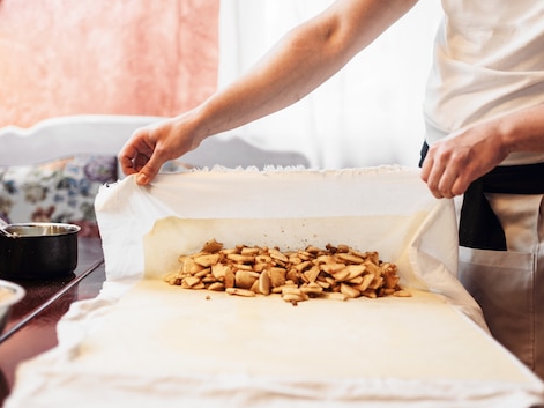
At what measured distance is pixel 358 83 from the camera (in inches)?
113

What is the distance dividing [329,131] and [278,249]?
5.66 ft

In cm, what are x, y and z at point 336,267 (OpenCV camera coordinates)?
(12, 12, 112)

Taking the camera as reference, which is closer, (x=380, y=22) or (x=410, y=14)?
(x=380, y=22)

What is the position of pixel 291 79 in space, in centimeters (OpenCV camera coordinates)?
(5, -29, 140)

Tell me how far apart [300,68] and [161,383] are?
0.92 meters

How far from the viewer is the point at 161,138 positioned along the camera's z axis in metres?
1.33

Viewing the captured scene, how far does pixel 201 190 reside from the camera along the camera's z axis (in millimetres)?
1248

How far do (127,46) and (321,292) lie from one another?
2245 millimetres

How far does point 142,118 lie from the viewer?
118 inches

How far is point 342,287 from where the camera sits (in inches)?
42.8

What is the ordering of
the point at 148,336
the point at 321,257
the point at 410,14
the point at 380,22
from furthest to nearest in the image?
the point at 410,14, the point at 380,22, the point at 321,257, the point at 148,336

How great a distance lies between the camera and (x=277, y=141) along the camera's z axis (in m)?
2.99

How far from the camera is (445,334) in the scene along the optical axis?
85cm

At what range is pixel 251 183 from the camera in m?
1.24

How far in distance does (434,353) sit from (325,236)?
0.51 meters

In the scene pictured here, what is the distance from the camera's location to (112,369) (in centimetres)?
69

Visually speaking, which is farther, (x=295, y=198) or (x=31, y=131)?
(x=31, y=131)

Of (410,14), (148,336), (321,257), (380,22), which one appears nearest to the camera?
(148,336)

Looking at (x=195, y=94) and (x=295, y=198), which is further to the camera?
(x=195, y=94)

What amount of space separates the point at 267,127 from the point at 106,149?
81 cm

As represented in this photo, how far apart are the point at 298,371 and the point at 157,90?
8.14 feet

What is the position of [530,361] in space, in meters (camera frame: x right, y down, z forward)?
(0.54, 0.33, 1.25)
